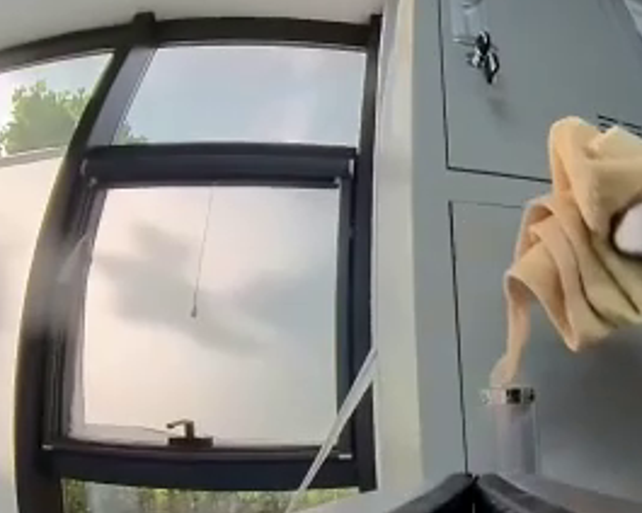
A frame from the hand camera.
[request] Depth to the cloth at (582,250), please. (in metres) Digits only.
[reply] 0.141
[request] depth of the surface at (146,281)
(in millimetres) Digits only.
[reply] 1047
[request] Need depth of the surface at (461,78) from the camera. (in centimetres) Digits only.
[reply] 32.1
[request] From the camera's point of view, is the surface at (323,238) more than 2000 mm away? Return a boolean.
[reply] false
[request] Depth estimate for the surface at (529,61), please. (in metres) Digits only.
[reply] 0.332
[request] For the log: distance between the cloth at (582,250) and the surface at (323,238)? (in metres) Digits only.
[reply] 0.909
